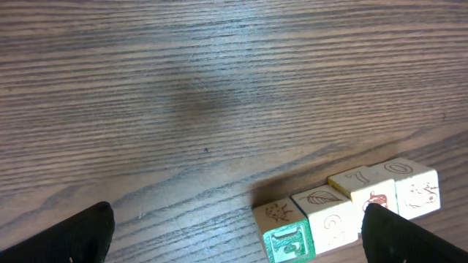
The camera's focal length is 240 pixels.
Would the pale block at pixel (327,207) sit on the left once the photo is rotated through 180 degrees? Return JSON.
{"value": "yes"}

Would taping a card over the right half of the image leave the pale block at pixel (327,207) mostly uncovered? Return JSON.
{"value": "no"}

